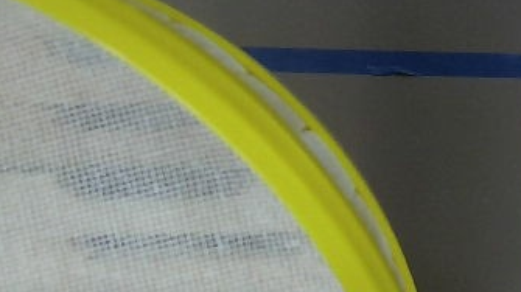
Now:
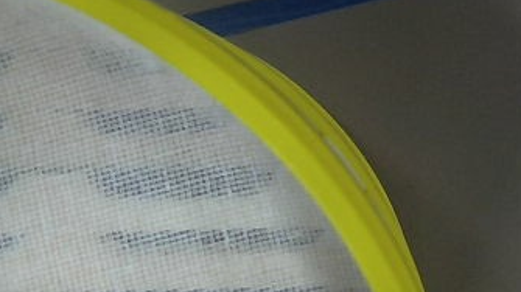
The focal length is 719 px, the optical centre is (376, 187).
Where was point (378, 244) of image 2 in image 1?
moved
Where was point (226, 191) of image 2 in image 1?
moved
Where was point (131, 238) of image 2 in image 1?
moved
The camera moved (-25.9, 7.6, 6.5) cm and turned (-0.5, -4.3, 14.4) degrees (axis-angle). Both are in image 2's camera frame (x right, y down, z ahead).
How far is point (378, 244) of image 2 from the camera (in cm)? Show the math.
Match in image 1: it moved, so can't triangulate
Estimated depth ≈ 13.0 cm
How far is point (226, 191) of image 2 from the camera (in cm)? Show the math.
Match in image 1: it moved, so can't triangulate
Estimated depth ≈ 16.3 cm
